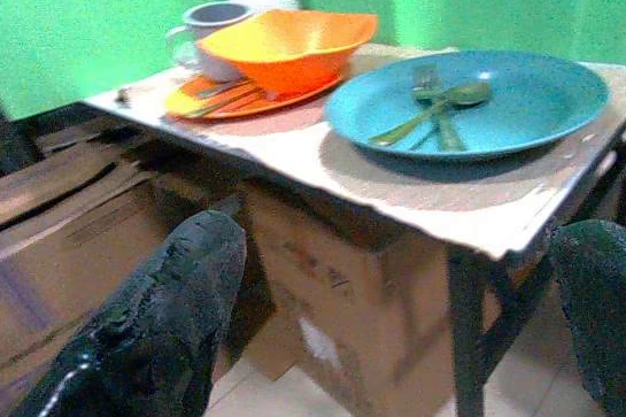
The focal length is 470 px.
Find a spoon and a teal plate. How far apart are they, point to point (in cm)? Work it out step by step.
Spoon: pixel (468, 94), depth: about 41.8 cm
Teal plate: pixel (545, 97), depth: about 38.4 cm
Offset across the image: about 5.7 cm
Depth offset = 41.8 - 38.4 = 3.4 cm
Total distance = sqrt(offset across the image^2 + depth offset^2) = sqrt(5.7^2 + 3.4^2) = 6.6 cm
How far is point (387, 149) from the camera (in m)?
0.328
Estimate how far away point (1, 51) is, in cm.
60.1
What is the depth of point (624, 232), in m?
0.083
